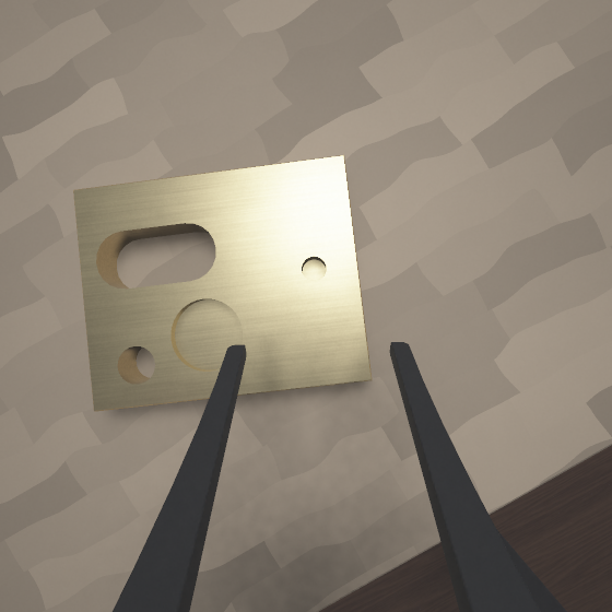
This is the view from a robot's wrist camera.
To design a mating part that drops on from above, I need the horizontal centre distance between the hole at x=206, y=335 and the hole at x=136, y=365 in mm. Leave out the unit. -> 33
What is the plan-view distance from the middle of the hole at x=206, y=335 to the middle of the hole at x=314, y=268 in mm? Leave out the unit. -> 54
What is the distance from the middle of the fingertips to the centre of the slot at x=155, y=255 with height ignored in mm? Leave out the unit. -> 79
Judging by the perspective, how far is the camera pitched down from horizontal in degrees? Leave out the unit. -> 87
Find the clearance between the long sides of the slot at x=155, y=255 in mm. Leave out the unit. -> 25
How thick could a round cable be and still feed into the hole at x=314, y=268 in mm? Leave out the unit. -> 11
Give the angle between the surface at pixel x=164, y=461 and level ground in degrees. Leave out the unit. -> 0
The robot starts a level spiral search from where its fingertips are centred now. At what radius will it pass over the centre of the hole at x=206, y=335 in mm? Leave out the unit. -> 47
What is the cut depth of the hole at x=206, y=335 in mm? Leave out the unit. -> 4
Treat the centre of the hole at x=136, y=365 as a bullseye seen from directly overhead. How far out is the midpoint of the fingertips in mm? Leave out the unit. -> 78
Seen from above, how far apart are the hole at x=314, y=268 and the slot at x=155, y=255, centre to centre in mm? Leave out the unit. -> 69
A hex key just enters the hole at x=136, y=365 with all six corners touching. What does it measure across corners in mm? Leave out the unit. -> 16
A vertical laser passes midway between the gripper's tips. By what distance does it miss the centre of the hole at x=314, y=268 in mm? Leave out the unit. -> 31
